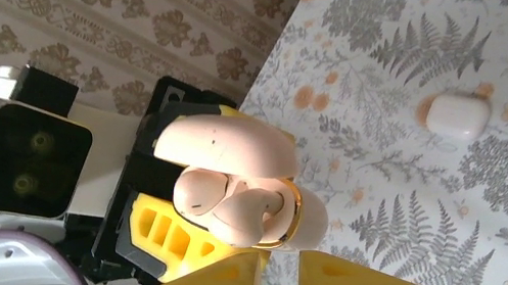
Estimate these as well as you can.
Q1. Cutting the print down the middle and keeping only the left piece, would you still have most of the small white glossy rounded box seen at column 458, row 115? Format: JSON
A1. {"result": "no"}

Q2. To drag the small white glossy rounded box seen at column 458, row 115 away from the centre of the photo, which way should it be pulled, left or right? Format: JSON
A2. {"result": "right"}

